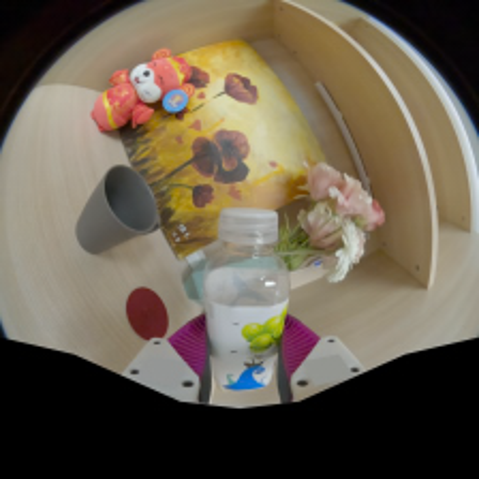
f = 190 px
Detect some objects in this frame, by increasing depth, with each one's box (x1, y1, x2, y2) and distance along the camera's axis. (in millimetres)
- gray cup: [77, 165, 158, 254], 223 mm
- dark red coaster: [126, 289, 169, 340], 253 mm
- pink flower bouquet: [276, 163, 385, 282], 289 mm
- yellow floral placemat: [122, 41, 325, 259], 349 mm

